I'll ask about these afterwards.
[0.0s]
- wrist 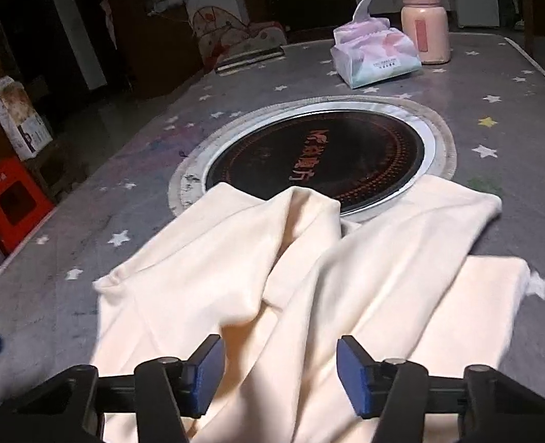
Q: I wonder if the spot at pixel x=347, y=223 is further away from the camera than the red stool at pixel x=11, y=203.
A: no
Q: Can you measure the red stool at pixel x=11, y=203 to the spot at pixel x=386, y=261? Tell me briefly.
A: ~197.4 centimetres
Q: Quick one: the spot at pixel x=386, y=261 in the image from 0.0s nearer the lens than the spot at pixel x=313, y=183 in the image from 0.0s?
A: yes
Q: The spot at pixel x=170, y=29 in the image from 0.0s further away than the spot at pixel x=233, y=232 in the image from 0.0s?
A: yes
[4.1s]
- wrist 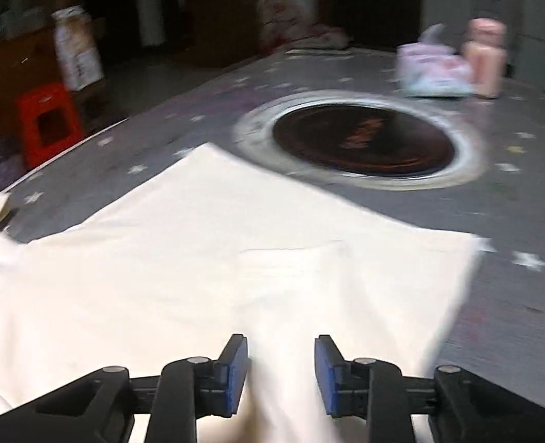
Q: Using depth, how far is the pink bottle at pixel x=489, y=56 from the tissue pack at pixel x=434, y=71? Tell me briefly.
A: Close to 13.3 centimetres.
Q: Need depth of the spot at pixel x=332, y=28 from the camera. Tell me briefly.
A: About 350.7 centimetres.
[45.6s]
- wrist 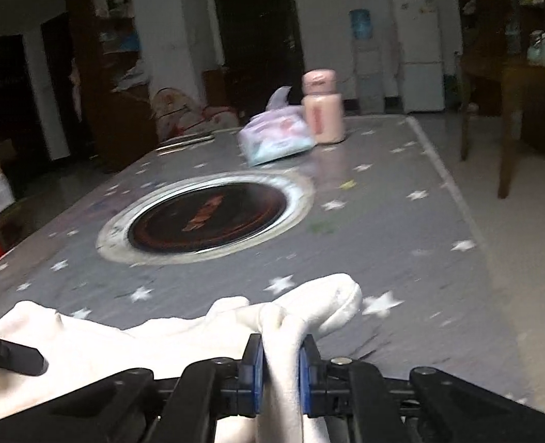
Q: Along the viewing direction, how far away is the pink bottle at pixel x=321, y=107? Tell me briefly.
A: About 73.3 centimetres.
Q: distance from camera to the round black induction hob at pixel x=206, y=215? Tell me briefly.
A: About 53.4 centimetres from the camera.
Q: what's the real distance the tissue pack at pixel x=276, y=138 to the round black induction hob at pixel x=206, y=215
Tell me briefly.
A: About 23.4 centimetres.
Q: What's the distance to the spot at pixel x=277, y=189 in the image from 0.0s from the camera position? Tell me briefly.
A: Maybe 36.8 centimetres.
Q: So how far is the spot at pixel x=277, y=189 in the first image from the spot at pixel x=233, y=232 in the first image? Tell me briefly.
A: approx 11.8 centimetres
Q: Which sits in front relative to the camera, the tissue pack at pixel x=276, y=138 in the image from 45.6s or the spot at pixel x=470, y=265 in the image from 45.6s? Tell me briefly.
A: The spot at pixel x=470, y=265 in the image from 45.6s is the nearer one.
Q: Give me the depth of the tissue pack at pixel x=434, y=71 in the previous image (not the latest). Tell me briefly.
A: Approximately 55.8 centimetres.
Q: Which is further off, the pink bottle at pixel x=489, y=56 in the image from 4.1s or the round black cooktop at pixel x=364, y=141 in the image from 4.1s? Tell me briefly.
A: The pink bottle is the farther one.
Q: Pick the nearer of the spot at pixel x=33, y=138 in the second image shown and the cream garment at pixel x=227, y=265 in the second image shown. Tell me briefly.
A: It's the cream garment at pixel x=227, y=265 in the second image shown.
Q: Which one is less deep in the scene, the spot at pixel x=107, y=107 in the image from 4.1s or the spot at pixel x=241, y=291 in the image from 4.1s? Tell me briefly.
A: The closer one is the spot at pixel x=241, y=291 in the image from 4.1s.
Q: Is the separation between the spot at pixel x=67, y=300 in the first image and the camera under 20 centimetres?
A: no
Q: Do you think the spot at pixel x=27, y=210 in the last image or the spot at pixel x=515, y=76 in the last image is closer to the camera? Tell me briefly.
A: The spot at pixel x=515, y=76 in the last image is in front.
